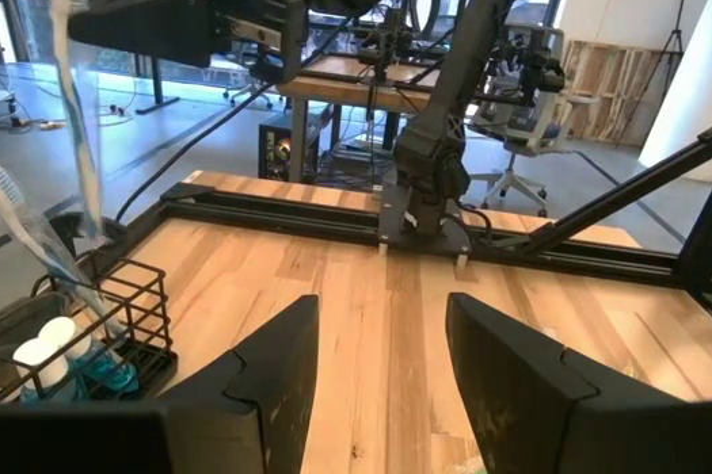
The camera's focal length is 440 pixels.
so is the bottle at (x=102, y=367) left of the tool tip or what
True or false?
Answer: True
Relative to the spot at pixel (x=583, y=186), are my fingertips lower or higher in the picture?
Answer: Lower
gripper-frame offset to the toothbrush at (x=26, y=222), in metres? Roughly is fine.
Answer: 0.22m to the left, 0.03m down, 0.17m forward
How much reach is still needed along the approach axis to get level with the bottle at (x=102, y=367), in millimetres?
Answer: About 154mm
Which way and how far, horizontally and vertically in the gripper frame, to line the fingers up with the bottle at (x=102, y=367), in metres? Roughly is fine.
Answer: 0.18m to the left, 0.13m down
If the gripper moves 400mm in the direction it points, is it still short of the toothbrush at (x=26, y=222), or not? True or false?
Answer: False
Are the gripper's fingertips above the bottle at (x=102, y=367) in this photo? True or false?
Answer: True
